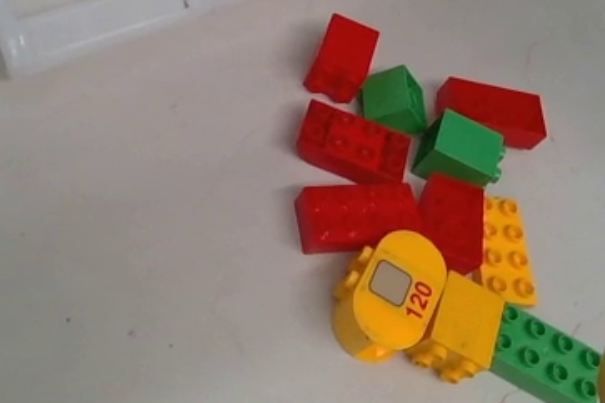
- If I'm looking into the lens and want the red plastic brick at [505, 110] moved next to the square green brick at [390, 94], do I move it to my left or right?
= right
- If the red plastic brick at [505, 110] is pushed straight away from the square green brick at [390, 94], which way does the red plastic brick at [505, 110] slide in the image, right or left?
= right
